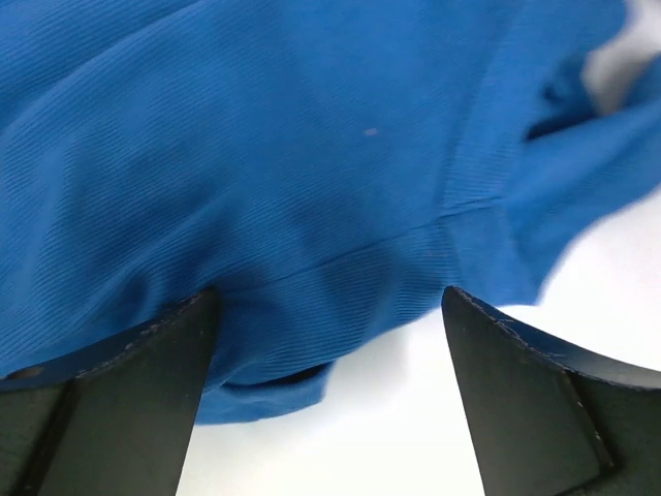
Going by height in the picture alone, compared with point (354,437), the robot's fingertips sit higher.
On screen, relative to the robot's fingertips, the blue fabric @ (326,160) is higher.
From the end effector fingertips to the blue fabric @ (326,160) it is 50 mm.
